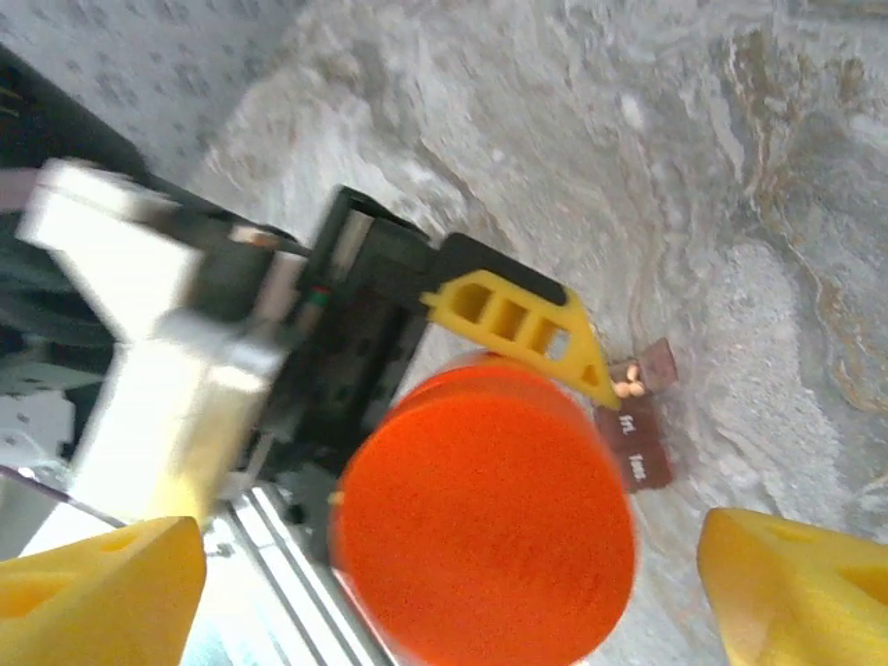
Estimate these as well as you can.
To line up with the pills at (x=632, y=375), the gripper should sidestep right.
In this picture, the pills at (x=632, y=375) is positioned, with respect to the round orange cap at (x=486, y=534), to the right.
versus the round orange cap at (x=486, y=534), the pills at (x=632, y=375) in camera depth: farther
